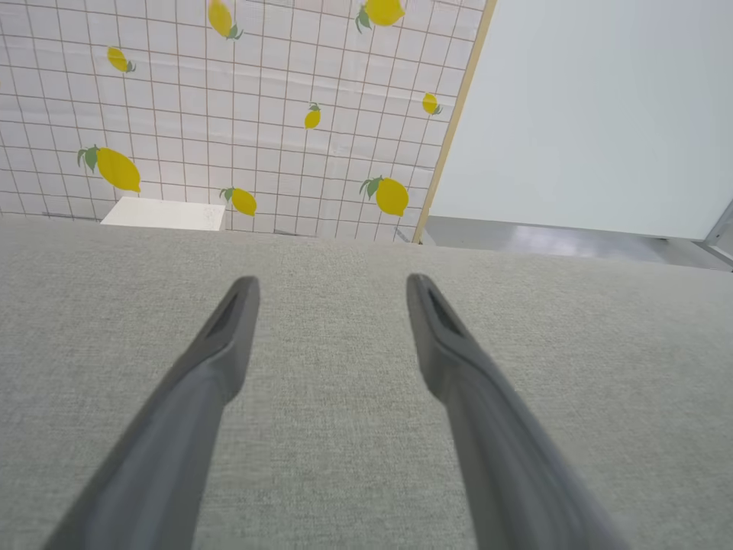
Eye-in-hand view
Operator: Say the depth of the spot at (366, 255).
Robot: Maybe 334 mm.
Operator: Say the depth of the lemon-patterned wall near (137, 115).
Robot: Maybe 660 mm.
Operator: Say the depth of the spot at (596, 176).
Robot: Maybe 1196 mm.
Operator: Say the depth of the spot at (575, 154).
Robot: Maybe 1129 mm.
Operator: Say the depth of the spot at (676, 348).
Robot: Maybe 308 mm.
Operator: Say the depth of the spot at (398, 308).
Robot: Maybe 271 mm.
